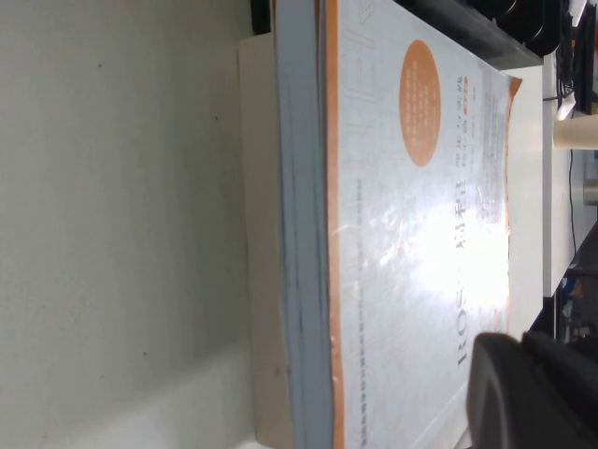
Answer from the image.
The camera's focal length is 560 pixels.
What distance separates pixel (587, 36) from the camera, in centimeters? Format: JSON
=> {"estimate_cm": 133.2}
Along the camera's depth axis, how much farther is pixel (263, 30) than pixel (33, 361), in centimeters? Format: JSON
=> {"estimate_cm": 9.5}
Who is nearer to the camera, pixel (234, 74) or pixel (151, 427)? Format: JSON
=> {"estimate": "pixel (151, 427)"}
